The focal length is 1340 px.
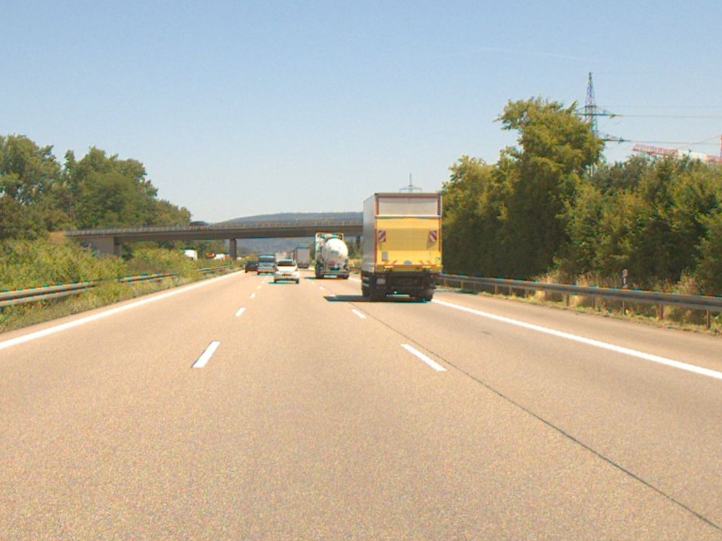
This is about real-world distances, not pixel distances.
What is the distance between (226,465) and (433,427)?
313 centimetres

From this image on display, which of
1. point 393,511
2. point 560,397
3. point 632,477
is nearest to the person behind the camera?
point 393,511

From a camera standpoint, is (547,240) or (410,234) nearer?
(410,234)

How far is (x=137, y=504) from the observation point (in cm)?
837

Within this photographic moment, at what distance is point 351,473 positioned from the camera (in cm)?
983

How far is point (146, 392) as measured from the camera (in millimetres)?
15330

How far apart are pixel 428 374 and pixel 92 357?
5.43 m

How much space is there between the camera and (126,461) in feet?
33.1

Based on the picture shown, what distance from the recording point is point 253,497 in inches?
341

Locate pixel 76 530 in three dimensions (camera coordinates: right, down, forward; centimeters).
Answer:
(-159, 139, 747)

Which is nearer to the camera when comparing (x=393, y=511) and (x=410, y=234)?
(x=393, y=511)

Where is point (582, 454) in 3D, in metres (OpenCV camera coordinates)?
(1.77, 1.40, 10.87)

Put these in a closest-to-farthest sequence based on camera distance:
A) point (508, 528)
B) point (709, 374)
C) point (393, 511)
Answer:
1. point (508, 528)
2. point (393, 511)
3. point (709, 374)

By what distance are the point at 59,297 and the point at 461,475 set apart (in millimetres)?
30188

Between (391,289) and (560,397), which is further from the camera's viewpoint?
(391,289)

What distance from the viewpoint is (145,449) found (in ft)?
35.3

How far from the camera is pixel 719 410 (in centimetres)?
1421

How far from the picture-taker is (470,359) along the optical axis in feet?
67.8

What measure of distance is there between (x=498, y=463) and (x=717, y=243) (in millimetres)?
30938

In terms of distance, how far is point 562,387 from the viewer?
16683 millimetres

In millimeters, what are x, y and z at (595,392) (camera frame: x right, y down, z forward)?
(2765, 1367, 15988)

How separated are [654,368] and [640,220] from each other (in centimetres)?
2989

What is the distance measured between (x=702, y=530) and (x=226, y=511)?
111 inches
